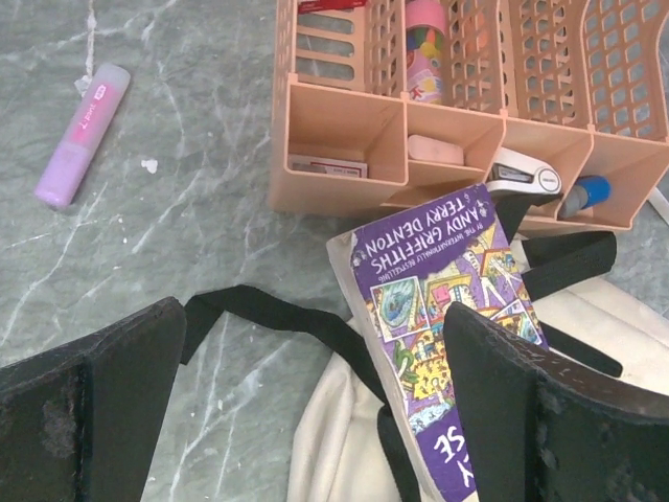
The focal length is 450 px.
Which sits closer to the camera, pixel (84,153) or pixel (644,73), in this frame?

pixel (84,153)

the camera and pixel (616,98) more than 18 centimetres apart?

yep

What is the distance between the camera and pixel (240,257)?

about 35 centimetres

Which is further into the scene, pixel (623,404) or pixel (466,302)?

pixel (466,302)

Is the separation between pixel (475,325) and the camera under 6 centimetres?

nope

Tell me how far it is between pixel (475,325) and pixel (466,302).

about 22 centimetres

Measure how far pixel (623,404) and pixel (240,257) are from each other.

about 31 centimetres

